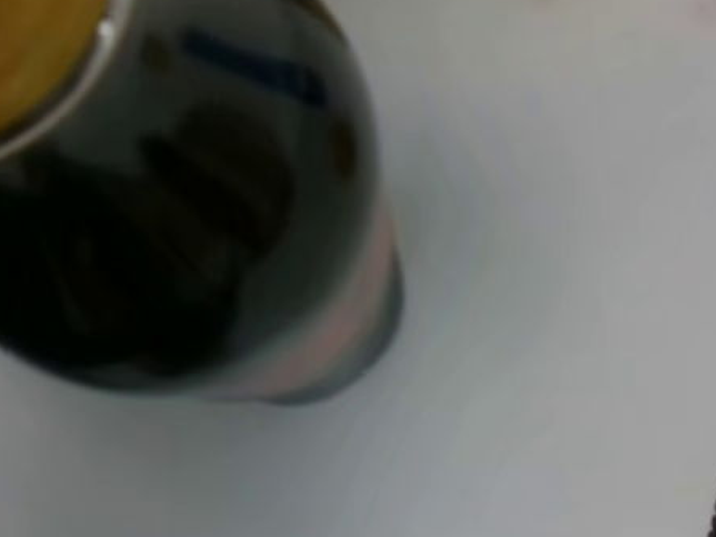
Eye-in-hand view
Prompt: How much distance separates the camera from the point at (420, 85)?
A) 0.19 m
B) 0.30 m
Response: B

Prompt: Report the point-to-point distance between the point at (466, 201) and the point at (579, 398).
A) 0.07 m
B) 0.03 m
Response: A

Prompt: How far is the point at (657, 457) located from the point at (487, 194)?
A) 0.06 m
B) 0.09 m
Response: B

